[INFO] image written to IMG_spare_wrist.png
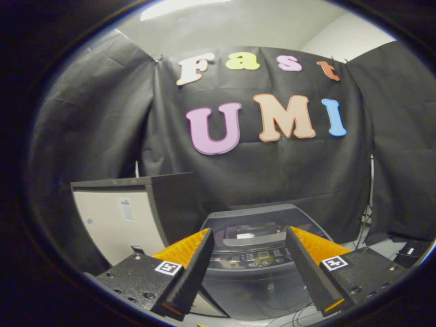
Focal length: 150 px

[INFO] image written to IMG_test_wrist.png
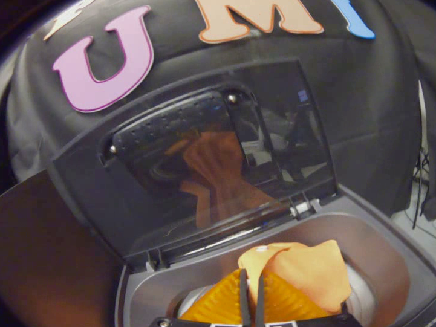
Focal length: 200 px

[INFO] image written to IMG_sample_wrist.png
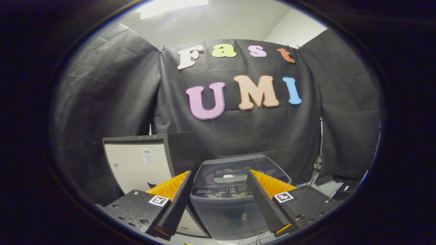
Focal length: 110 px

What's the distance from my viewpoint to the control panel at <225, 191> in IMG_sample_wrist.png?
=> 13.3 inches.
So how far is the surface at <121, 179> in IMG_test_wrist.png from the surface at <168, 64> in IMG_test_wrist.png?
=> About 11.3 inches, straight-line.
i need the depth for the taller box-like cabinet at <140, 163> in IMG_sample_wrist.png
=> Approximately 11.1 inches.
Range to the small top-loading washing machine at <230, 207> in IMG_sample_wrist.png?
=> It's roughly 10.3 inches from the lens.
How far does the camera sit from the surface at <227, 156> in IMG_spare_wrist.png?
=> I'd estimate 29.0 inches.
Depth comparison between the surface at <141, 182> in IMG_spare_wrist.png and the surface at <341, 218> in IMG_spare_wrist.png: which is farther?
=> The surface at <341, 218> in IMG_spare_wrist.png is the more distant one.
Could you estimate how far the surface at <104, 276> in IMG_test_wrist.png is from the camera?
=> Estimated at 9.1 inches.
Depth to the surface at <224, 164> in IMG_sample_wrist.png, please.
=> I'd estimate 22.9 inches.
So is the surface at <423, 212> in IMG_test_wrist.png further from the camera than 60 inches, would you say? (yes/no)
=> no
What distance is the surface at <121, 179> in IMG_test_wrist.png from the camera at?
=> Estimated at 14.9 inches.
